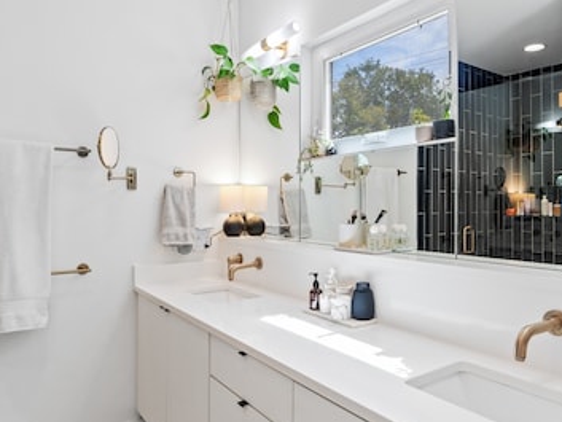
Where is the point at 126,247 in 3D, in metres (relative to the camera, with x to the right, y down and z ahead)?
(-0.80, 0.19, 2.45)

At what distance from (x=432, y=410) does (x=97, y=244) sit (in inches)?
73.5

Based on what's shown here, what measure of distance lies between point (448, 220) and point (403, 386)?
73cm

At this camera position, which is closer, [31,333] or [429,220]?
[429,220]

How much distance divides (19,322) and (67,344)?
11.1 inches

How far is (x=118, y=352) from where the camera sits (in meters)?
2.44

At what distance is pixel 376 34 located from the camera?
6.71ft

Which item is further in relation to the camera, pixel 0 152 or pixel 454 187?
pixel 0 152

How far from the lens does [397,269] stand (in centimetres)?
167

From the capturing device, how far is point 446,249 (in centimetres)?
168

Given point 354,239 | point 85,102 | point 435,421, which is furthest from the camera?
point 85,102

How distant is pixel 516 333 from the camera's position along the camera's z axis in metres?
1.30

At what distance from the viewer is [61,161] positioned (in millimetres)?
2272

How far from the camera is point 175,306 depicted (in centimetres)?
198

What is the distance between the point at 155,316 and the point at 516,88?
1.78m

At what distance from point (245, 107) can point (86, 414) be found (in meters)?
1.86

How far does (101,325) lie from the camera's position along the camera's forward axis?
2384 millimetres

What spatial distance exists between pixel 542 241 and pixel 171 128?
1.92 meters

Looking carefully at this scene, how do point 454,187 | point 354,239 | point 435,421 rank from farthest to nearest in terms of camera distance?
1. point 354,239
2. point 454,187
3. point 435,421

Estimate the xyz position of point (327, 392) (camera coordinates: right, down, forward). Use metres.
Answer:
(0.11, 0.44, 1.13)

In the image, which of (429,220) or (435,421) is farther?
(429,220)

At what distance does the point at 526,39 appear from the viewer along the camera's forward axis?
1.42m

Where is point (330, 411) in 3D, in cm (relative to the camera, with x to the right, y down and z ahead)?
(12, 48, 112)
